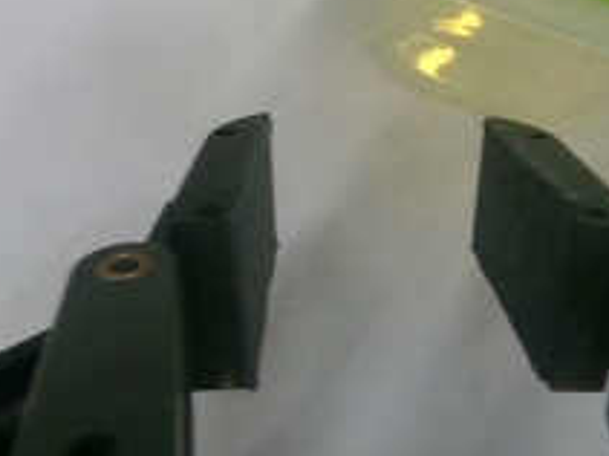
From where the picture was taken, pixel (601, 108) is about 14.4 cm away.
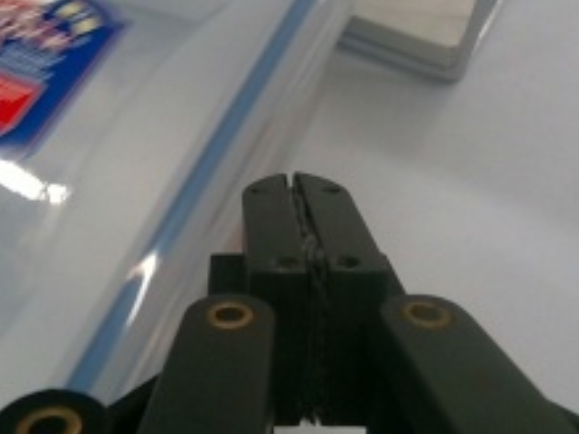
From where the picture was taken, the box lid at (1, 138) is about 11.7 cm away.
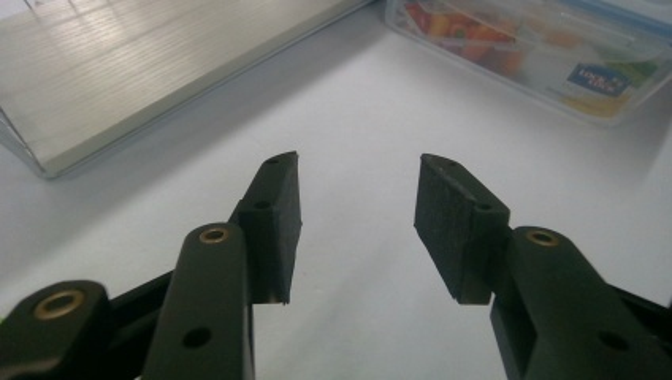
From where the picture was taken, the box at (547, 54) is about 21.3 cm away.
